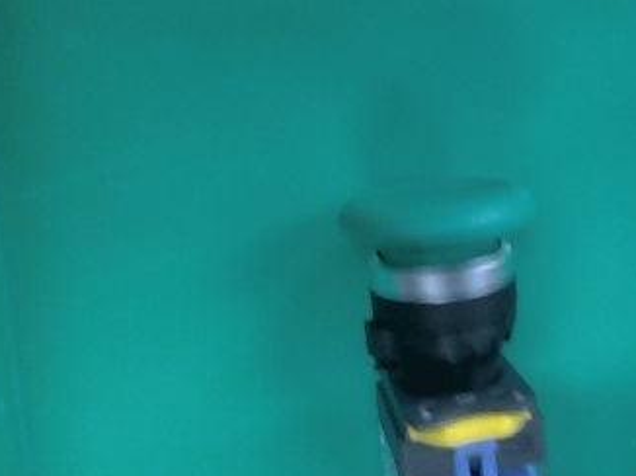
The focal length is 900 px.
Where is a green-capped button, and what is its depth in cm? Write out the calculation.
Position in the image: (422, 221)
Endpoints: (344, 227), (529, 218)
Size in pixels = sqrt((529 - 344)^2 + (227 - 218)^2) = 185 px
True size: about 4.1 cm
Depth = focal length * true size / size in pixels = 900 * 4.1 / 185 = 19.9 cm
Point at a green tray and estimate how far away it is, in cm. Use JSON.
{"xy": [153, 2], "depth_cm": 18.6}
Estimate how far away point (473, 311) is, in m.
0.178
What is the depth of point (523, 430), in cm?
17.9
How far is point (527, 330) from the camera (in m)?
0.214
